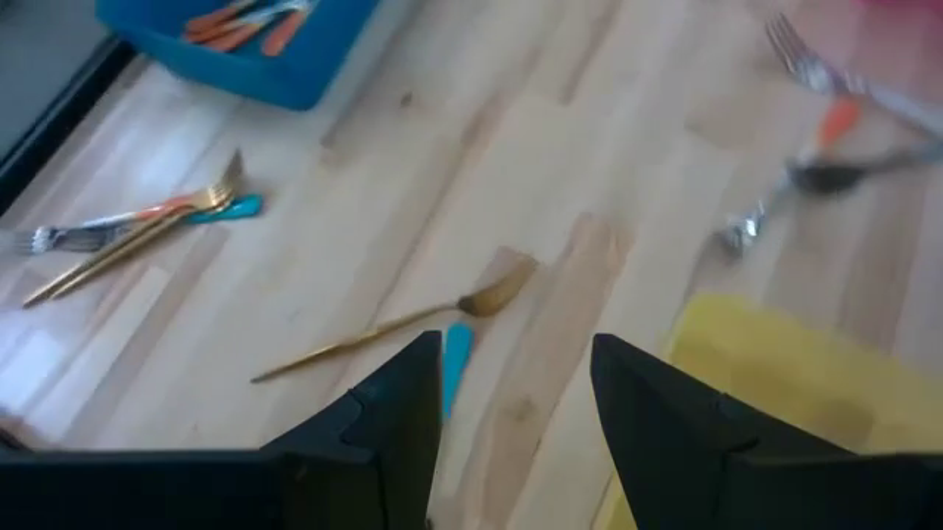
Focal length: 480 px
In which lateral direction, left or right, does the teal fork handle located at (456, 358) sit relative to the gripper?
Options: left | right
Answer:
left
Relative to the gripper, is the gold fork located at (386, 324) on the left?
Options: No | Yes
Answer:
Yes
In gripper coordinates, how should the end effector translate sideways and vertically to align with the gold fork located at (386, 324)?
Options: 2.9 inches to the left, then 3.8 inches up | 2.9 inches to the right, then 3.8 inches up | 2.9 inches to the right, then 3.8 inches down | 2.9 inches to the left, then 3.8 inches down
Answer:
2.9 inches to the left, then 3.8 inches down
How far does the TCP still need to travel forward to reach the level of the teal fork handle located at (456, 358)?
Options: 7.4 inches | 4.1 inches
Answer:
7.4 inches
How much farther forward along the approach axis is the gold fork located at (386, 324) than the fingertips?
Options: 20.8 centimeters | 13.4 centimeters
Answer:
20.8 centimeters
